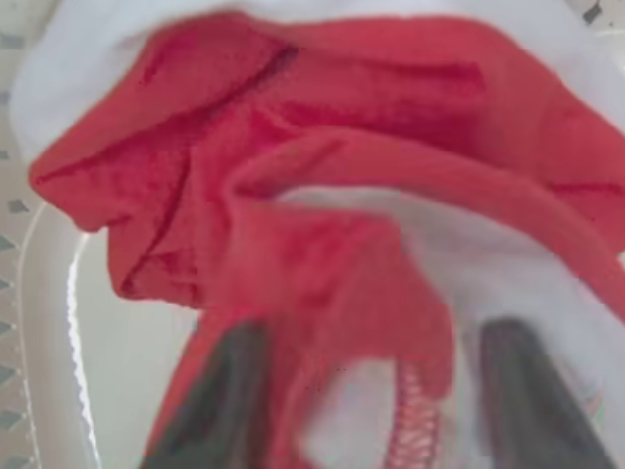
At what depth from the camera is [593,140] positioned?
0.546 ft

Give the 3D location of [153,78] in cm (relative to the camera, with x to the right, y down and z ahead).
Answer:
(-3.1, -3.0, 16.1)

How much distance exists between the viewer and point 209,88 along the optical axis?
6.18 inches

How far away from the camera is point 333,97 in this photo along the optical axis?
0.145 meters

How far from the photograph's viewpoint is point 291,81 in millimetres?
149

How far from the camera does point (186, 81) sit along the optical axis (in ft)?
0.520

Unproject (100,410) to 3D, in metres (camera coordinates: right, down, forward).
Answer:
(-0.062, 0.052, 0.232)

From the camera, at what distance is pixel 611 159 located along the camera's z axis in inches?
6.63

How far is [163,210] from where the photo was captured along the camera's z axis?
17.4cm

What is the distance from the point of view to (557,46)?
165 millimetres

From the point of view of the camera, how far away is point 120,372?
0.233 metres
